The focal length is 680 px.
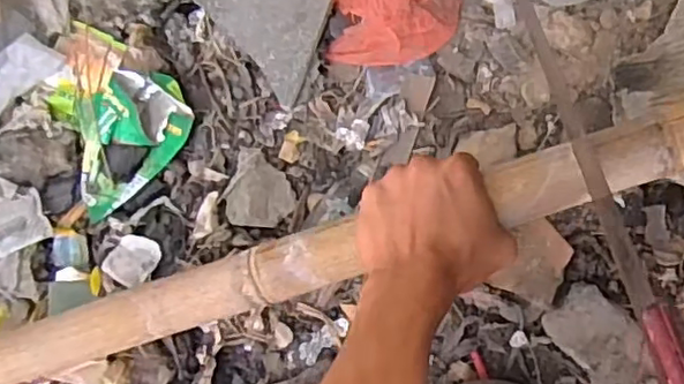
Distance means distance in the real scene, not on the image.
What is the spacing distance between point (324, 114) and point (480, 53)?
0.518 feet

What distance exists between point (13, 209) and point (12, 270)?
5.9 centimetres

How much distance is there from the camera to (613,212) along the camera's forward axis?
543mm

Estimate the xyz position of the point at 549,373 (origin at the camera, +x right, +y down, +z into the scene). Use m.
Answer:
(0.176, 0.152, 0.569)

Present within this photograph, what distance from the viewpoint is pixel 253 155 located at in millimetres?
650

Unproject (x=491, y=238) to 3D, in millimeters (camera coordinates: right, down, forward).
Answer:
(105, 32, 468)

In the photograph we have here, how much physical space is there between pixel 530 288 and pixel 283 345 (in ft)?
0.747

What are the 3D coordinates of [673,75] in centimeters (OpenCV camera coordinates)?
(25.0, -8.8, 48.9)

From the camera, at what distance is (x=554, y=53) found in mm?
588

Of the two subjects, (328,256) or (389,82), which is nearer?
(328,256)

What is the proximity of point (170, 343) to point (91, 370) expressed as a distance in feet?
0.243

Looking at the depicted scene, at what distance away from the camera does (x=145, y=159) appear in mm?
688

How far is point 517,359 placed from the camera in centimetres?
57.7

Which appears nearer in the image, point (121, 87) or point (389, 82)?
point (389, 82)

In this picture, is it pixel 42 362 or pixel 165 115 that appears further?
pixel 165 115

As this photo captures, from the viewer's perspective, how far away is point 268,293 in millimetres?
525

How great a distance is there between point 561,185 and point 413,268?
122mm

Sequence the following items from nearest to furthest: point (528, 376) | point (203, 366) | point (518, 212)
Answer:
point (518, 212) → point (528, 376) → point (203, 366)

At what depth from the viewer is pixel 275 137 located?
65.7 cm

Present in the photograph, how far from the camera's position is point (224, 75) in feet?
2.226

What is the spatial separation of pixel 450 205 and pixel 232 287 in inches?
7.17

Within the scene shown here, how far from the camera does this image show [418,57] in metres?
0.601

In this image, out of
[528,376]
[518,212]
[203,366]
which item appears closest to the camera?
[518,212]
